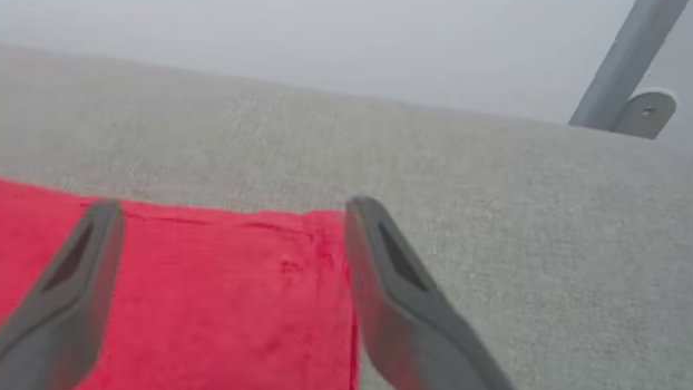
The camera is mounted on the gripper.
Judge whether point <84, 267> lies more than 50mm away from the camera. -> yes
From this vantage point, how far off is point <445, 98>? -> 584mm
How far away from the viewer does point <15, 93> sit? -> 325mm
